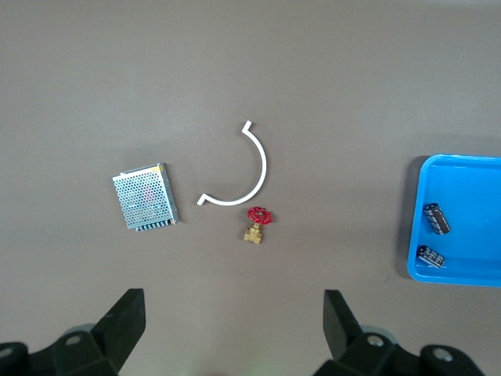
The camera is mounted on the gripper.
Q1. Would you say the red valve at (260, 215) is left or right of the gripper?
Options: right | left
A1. right

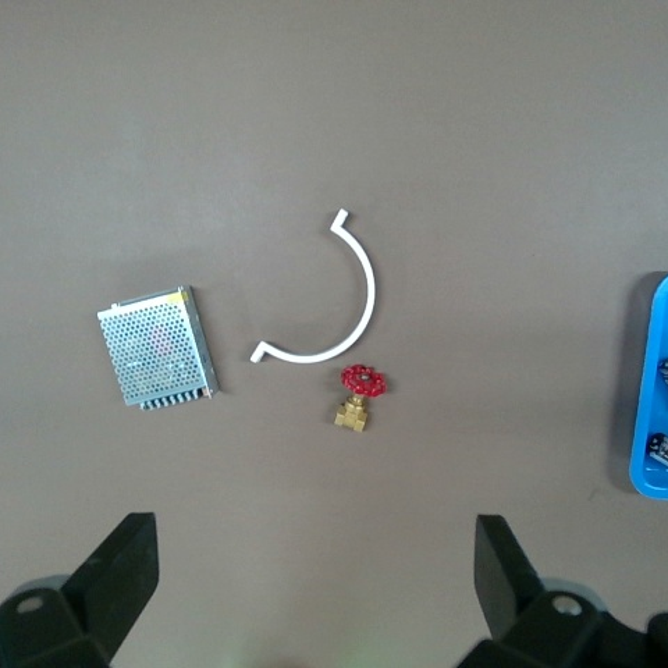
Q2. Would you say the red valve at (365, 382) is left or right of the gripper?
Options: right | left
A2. right

